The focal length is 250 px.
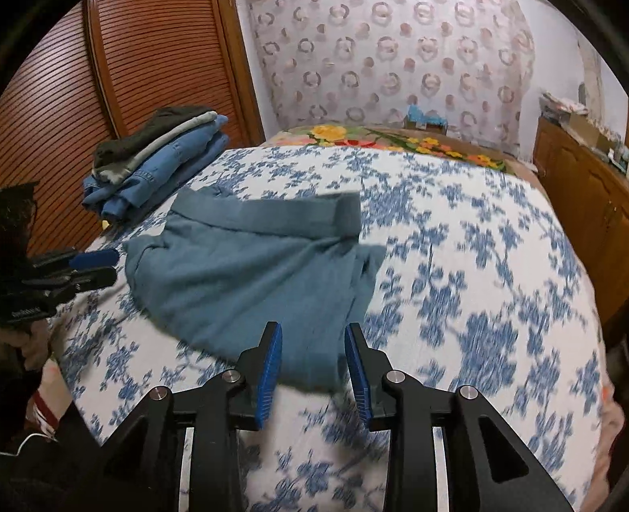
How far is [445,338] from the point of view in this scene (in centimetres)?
15.3

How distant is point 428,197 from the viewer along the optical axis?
270 millimetres

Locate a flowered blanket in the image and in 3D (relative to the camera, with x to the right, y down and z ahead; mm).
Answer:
(395,142), at (402, -567, 1116)

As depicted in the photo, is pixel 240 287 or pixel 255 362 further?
pixel 240 287

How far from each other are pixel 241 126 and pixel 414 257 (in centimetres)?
131.9

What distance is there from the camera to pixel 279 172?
0.360 metres

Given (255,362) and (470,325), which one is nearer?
(255,362)

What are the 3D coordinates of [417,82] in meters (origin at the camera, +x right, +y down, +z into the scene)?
(0.773, -1.320, 1.444)

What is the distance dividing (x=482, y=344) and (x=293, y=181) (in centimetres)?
29.0

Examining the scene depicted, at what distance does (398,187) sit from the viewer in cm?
29.2

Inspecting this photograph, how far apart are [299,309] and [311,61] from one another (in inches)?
83.94

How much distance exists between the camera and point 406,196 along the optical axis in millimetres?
276

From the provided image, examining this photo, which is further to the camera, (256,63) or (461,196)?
(256,63)

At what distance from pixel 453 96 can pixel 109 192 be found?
2078mm

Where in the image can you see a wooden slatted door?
(75,94)

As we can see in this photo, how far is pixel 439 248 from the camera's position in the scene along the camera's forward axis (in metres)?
0.211

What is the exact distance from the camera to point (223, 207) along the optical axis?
0.238 m

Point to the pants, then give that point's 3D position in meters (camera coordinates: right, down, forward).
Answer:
(251, 275), at (-0.049, 0.014, 0.189)

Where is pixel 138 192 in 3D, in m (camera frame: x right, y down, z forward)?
(-0.278, -0.105, 0.318)

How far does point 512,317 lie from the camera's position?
0.149m
